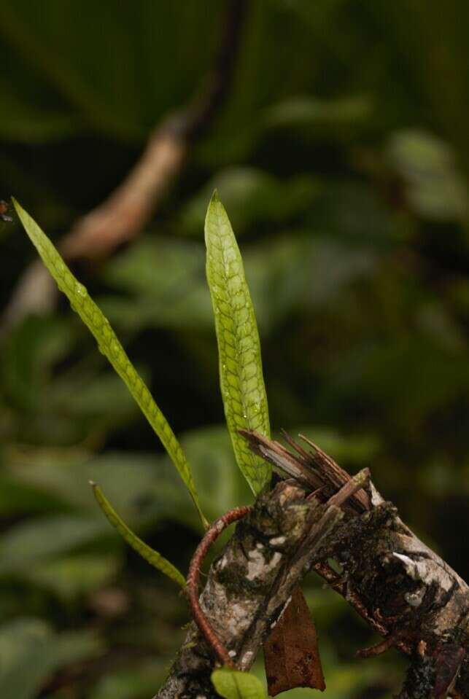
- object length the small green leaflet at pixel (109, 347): 11.0 centimetres
